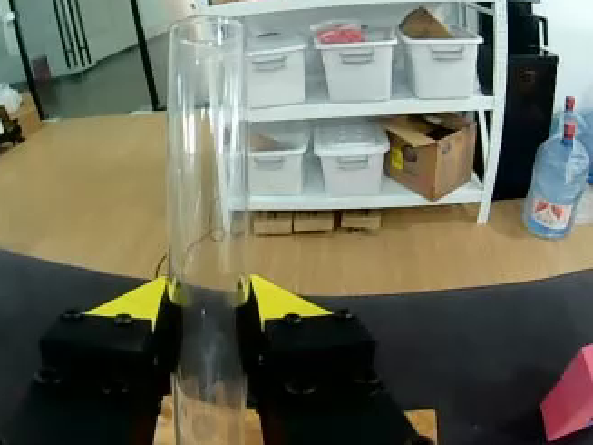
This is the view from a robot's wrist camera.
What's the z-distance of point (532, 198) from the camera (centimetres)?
149.7 centimetres
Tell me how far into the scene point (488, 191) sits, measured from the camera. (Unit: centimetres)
155.5 centimetres
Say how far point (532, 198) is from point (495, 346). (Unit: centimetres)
147.8 centimetres
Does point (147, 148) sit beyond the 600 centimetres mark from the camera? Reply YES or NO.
NO
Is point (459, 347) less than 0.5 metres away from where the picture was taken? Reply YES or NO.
YES
